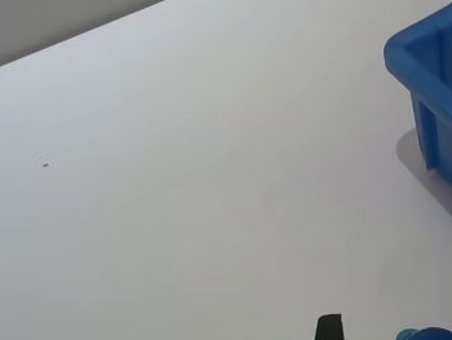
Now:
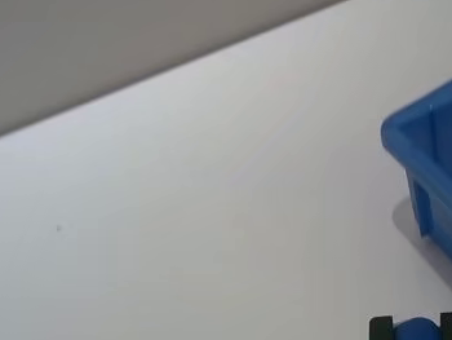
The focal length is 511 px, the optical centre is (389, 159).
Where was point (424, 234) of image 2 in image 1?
[430, 168]
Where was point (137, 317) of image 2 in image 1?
[130, 253]
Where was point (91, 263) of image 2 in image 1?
[81, 199]
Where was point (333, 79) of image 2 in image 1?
[334, 8]
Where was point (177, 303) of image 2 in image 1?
[171, 239]
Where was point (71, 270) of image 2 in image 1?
[61, 207]
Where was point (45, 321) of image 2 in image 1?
[36, 258]
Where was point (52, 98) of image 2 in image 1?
[36, 32]
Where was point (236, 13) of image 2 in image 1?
out of view
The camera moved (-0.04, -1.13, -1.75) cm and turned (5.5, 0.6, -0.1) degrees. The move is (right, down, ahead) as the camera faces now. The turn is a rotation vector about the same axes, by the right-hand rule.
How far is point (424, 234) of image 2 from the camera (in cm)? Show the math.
In image 1: (430, 168)
Lens distortion: small
Without the rotation = (430, 168) rotated by (-5.5, -0.6, 0.1) degrees = (425, 217)
Shift in y = 217 - 234 = -17 px
Pixels from centre = 217 - 159 = 58 px
Depth = (focal length * move down - pixels from centre * move ahead) / shift = (511 * (-1.13) - 58 * (-1.75)) / (-17) = (-577.43 - (-101.5)) / (-17) = -475.93 / (-17) = 28.0 cm
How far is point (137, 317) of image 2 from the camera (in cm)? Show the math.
In image 1: (130, 253)
Lens distortion: small
Without the rotation = (130, 253) rotated by (-5.5, -0.6, 0.1) degrees = (117, 305)
Shift in x = 117 - 137 = -20 px
Pixels from centre = 117 - 389 = -272 px
Depth = (focal length * move right - pixels from centre * move ahead) / shift = (511 * (-0.04) - (-272) * (-1.75)) / (-20) = (-20.44 - 476) / (-20) = -496.44 / (-20) = 24.8 cm
